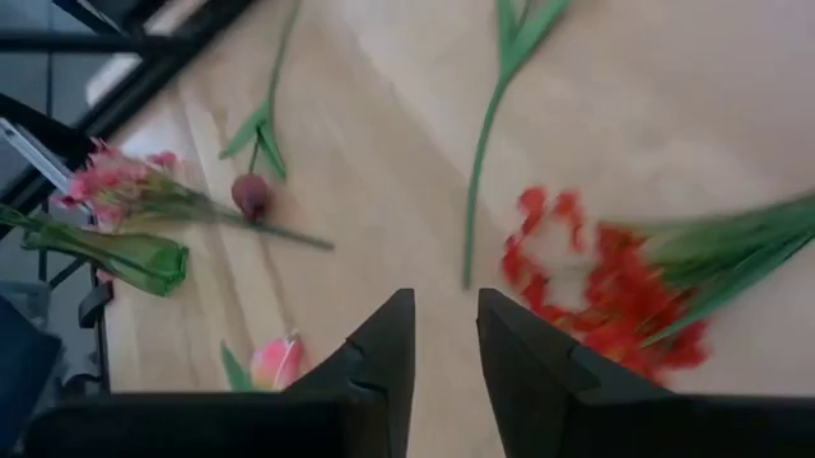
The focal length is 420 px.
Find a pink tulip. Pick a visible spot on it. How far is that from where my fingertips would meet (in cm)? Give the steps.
Where the fingertips would meet: at (449, 301), depth ≈ 10.9 cm
Pink tulip: at (275, 360), depth ≈ 32.6 cm
Forward = object depth − fingertip depth = 32.6 − 10.9 = 21.7 cm
Right of the fingertips ≈ -11.6 cm
Down from the fingertips ≈ 8.4 cm
Straight-line distance = √(forward² + right² + down²) = √(21.7² + (-11.6)² + 8.4²) = 26.0 cm
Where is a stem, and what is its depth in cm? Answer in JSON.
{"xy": [502, 84], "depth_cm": 35.2}
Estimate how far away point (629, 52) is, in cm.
31.5
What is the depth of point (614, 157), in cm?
29.4
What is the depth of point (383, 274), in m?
0.341
